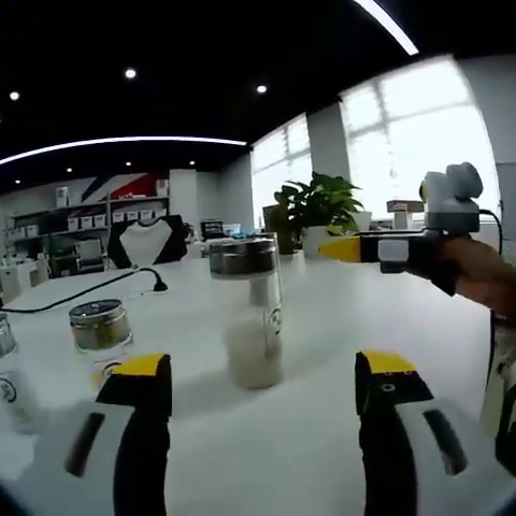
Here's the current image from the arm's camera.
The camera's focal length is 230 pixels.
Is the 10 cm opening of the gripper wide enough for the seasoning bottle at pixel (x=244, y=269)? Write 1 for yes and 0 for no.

1

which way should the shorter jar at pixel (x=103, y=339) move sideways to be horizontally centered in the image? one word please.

right

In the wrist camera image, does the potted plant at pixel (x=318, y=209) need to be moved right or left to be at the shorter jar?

left

